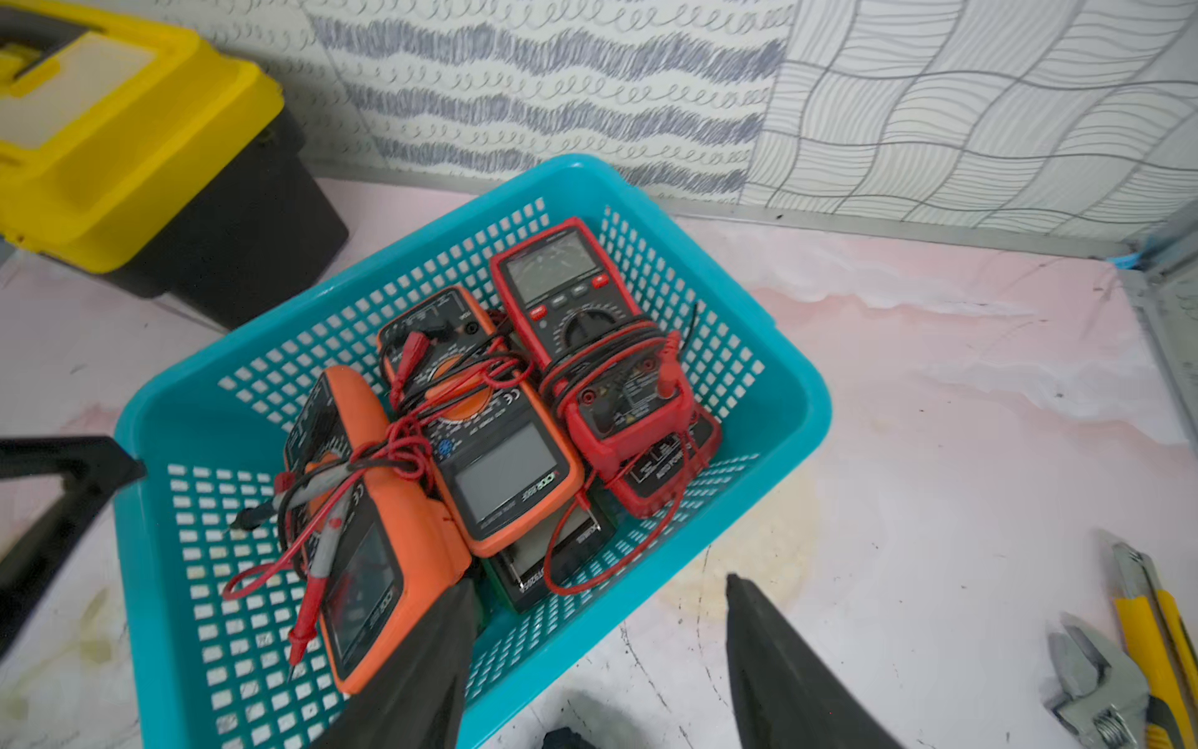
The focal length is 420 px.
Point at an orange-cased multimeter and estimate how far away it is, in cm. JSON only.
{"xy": [509, 466], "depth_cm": 25.5}
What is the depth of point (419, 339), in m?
0.28
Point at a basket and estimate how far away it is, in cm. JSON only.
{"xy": [206, 422], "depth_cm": 27.4}
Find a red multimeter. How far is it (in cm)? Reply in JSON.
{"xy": [576, 313], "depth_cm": 27.7}
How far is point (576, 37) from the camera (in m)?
0.35
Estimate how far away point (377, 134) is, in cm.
46.8
